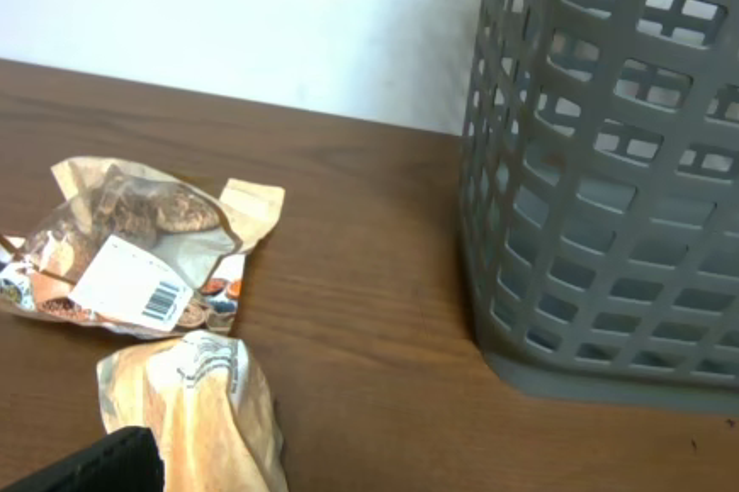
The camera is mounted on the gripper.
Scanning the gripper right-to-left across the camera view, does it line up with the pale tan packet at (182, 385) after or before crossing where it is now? After
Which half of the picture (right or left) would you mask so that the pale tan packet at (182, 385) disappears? Left
